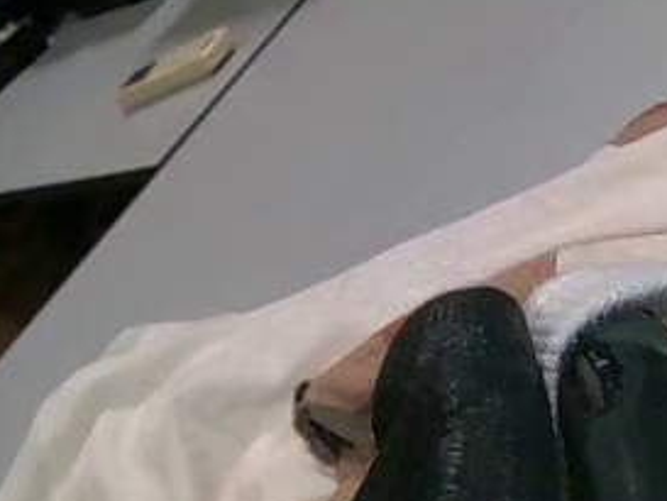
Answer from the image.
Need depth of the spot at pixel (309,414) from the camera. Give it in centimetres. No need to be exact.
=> 40 centimetres
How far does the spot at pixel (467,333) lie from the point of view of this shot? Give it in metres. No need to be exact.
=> 0.08 metres
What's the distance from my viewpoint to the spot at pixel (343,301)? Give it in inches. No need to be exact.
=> 18 inches
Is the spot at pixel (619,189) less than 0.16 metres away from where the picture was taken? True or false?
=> False
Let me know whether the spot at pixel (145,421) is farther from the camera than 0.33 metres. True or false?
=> True
